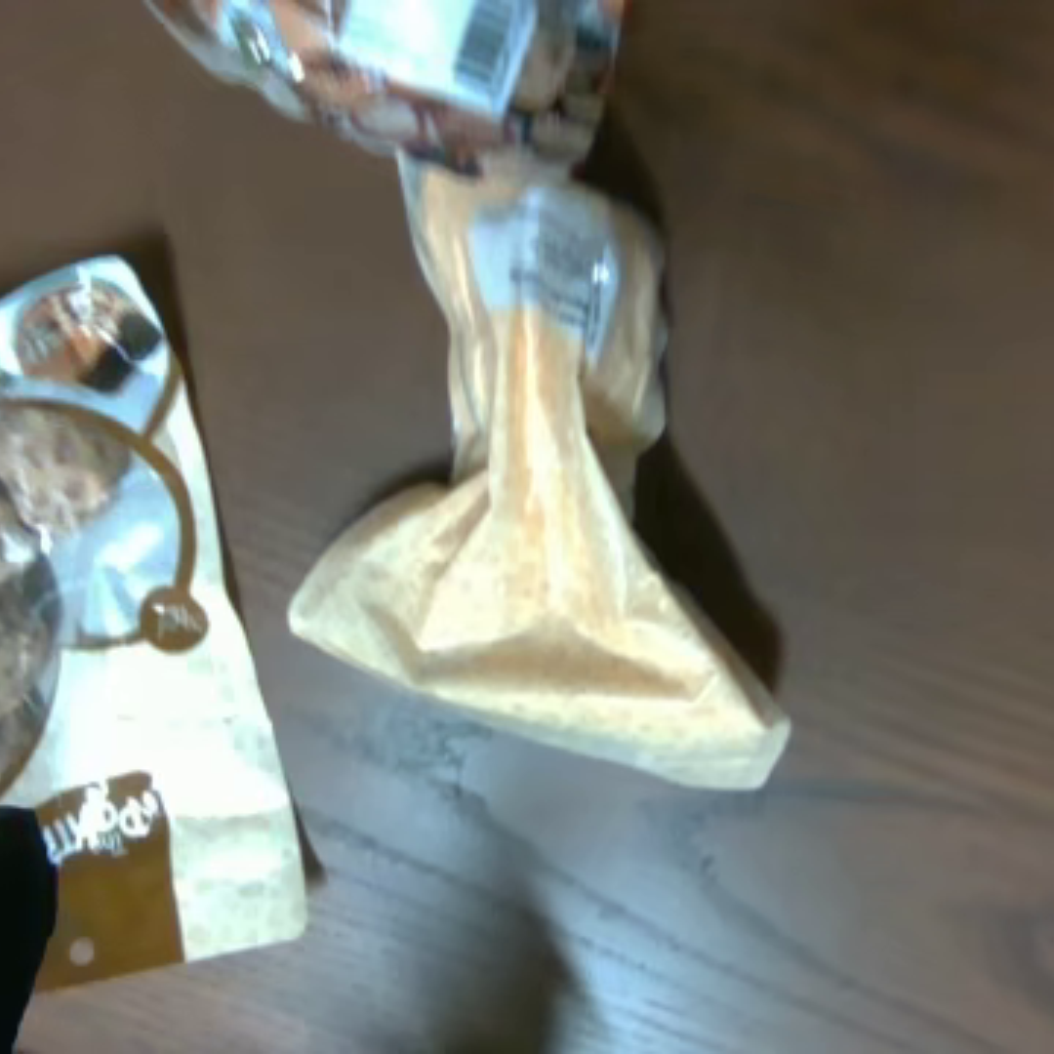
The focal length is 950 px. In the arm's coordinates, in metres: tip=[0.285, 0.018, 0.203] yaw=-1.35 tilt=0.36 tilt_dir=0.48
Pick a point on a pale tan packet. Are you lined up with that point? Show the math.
Pale tan packet: at (487, 595)
Spot straight below the gripper: (554, 584)
Gap right in the image ≈ -0.020 m
Gap up in the image ≈ -0.005 m
Image right, in the arm's axes = (cos(yaw), sin(yaw)) = (cos(-1.35), sin(-1.35)) = (0.219, -0.976)
Image up, in the arm's axes = (-sin(yaw), cos(yaw)) = (0.976, 0.219)
Move = gap right · image right + gap up · image up = -0.020 · (0.219, -0.976) + (-0.005) · (0.976, 0.219) = (-0.009, 0.018) m
New position = tip + move = (0.285, 0.018) + (-0.009, 0.018) = (0.276, 0.036) m
Distance to move = √((-0.009)² + 0.018²) = 0.02012 m
Lined up (within 0.02 m)? 0.02012 ≥ 0.02, so no
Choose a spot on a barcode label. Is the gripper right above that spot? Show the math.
Barcode label: at (443, 45)
Spot straight below the gripper: (554, 584)
Gap right in the image ≈ -0.032 m
Gap up in the image ≈ 0.148 m
Image right, in the arm's axes = (cos(yaw), sin(yaw)) = (cos(-1.35), sin(-1.35)) = (0.219, -0.976)
Image up, in the arm's axes = (-sin(yaw), cos(yaw)) = (0.976, 0.219)
Move = gap right · image right + gap up · image up = -0.032 · (0.219, -0.976) + 0.148 · (0.976, 0.219) = (0.137, 0.064) m
New position = tip + move = (0.285, 0.018) + (0.137, 0.064) = (0.422, 0.082) m
Distance to move = √(0.137² + 0.064²) = 0.151 m
Lined up (within 0.02 m)? 0.151 ≥ 0.02, so no
